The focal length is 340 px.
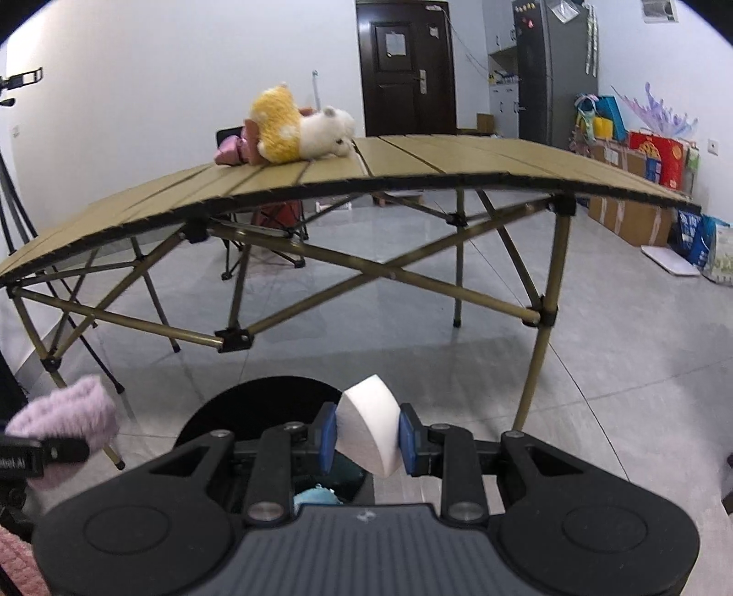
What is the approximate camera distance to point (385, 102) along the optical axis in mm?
3360

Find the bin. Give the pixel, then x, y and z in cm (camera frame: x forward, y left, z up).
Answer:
(257, 404), at (40.3, 13.8, -9.0)

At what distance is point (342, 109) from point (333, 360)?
4.833 ft

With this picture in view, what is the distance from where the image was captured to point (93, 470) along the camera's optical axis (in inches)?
21.81

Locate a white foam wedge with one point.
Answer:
(369, 429)

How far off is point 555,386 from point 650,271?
3.429ft

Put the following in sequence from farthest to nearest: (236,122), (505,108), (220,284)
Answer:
(505,108) > (236,122) > (220,284)

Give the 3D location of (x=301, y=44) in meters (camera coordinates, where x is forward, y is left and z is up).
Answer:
(1.318, 0.362, 1.543)

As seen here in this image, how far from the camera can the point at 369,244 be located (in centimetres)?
143.5

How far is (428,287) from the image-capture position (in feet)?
1.174

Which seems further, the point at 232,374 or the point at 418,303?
the point at 418,303

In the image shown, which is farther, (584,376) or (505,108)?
(505,108)

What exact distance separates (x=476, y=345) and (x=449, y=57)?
4015mm

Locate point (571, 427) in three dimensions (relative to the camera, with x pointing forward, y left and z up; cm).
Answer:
(59.5, -42.0, -19.8)

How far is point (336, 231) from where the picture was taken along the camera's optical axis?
1611mm

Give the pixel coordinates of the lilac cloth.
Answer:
(64,413)

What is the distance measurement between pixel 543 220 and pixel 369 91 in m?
2.878

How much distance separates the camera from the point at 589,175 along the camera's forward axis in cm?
27.5

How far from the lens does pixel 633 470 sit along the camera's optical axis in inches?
18.85

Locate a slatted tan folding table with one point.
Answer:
(412, 161)

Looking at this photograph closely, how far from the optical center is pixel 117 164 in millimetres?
1549
